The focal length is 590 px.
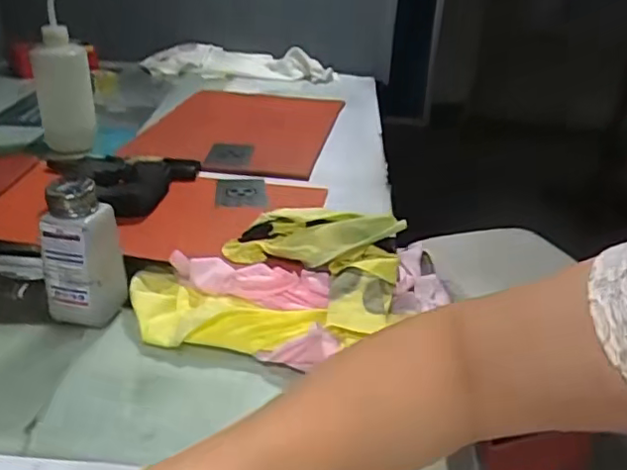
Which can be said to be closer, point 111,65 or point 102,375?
point 102,375

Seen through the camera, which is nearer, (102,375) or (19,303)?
(102,375)

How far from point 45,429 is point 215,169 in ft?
1.487

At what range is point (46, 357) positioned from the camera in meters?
0.510

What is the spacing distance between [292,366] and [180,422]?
102 mm

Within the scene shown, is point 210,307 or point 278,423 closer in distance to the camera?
point 278,423

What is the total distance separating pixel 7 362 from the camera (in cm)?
50.7

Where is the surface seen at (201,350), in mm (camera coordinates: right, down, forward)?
(-97, 100, 507)

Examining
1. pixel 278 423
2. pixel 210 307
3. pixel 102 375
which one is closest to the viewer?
pixel 278 423

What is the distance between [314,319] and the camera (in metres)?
0.519

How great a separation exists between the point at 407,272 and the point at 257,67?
824mm

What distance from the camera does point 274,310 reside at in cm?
51.9

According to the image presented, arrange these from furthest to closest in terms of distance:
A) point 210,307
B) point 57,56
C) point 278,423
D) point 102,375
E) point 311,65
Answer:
point 311,65
point 57,56
point 210,307
point 102,375
point 278,423

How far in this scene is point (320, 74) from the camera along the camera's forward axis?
1.321 meters

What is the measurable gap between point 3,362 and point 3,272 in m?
0.139

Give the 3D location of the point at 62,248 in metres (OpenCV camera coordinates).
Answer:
(-0.212, 0.012, 0.495)

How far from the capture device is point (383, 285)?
55.9cm

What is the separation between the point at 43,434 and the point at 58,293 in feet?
0.447

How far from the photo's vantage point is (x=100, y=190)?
67.2 cm

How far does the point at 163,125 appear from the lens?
3.403 feet

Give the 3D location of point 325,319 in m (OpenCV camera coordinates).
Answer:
(0.010, 0.074, 0.515)

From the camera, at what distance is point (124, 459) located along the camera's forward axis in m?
0.403

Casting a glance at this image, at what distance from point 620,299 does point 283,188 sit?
56.2 cm
